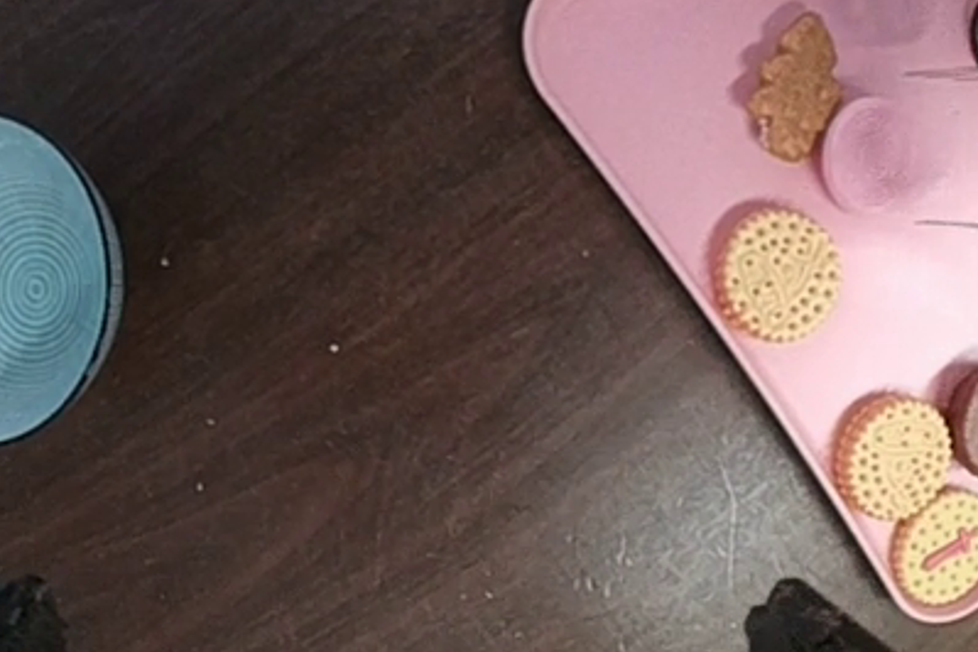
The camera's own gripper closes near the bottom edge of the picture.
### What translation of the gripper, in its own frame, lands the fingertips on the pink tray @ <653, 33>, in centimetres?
In the end effector's own frame, reaching the pink tray @ <653, 33> takes a move of 9.0 cm to the right, 2.7 cm up and 23.1 cm forward.

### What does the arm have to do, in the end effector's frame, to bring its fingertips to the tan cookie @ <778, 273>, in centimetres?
The TCP reaches the tan cookie @ <778, 273> after a tool-frame translation of 13.1 cm to the right, 4.5 cm down and 17.7 cm forward.

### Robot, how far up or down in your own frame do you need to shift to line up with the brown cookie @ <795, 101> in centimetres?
Estimate: 1.0 cm up.

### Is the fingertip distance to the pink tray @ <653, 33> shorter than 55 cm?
yes

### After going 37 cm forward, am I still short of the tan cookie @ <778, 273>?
no

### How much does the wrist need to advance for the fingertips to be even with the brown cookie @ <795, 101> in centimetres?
The brown cookie @ <795, 101> is 20.6 cm ahead.

